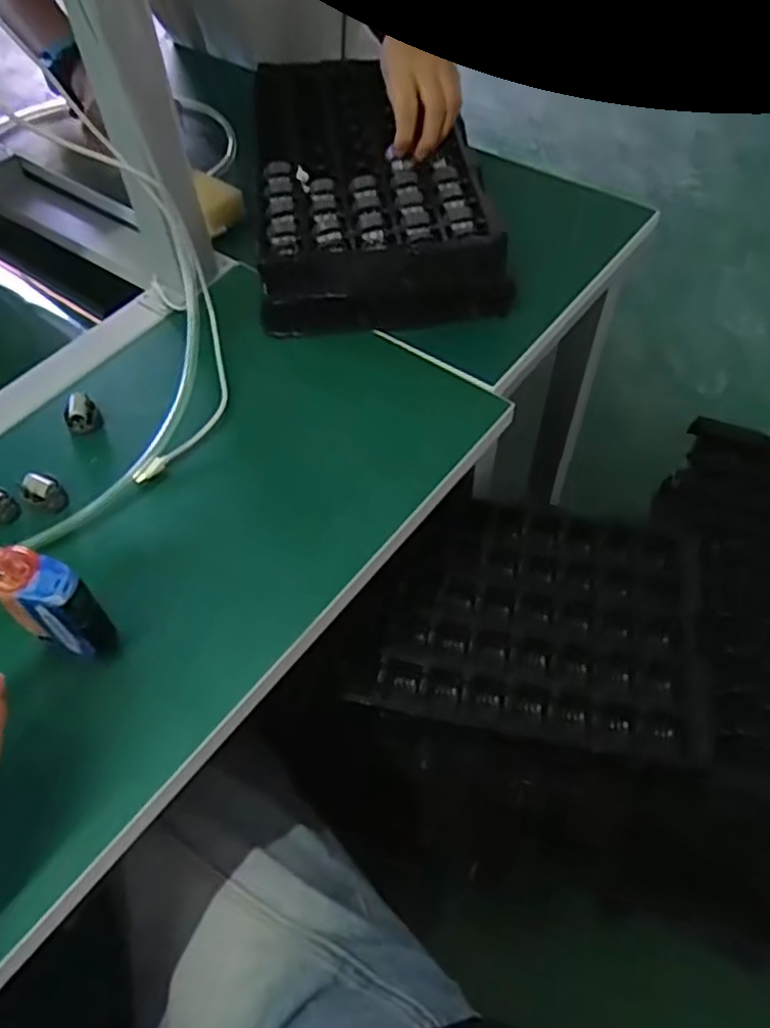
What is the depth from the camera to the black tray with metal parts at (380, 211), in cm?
68.1
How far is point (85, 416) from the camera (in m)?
0.528
